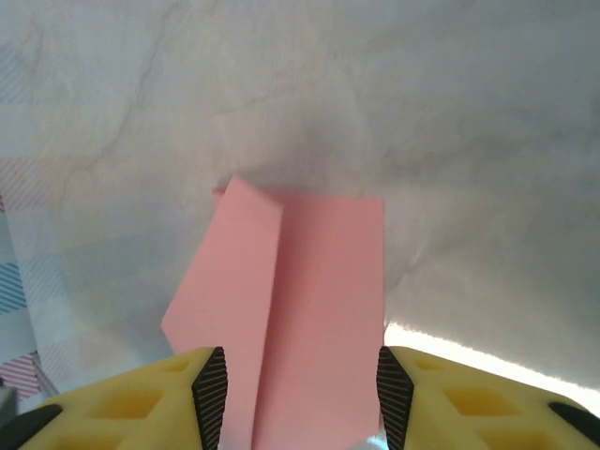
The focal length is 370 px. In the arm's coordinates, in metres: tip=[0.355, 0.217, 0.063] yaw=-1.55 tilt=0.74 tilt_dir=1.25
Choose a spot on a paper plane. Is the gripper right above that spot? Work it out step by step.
Paper plane: at (320, 299)
Spot straight below the gripper: (398, 297)
Gap right in the picture: about -0.035 m
Gap up in the picture: about -0.010 m
Picture right, in the arm's axes = (cos(yaw), sin(yaw)) = (cos(-1.55), sin(-1.55)) = (0.021, -1.000)
Picture up, in the arm's axes = (-sin(yaw), cos(yaw)) = (1.000, 0.021)
Move = gap right * picture right + gap up * picture up = -0.035 * (0.021, -1.000) + (-0.010) * (1.000, 0.021) = (-0.011, 0.035) m
Goal = tip + move = (0.355, 0.217) + (-0.011, 0.035) = (0.344, 0.252) m
Distance to move = sqrt((-0.011)^2 + 0.035^2) = 0.037 m
Lined up (within 0.02 m)? 0.037 >= 0.02, so no
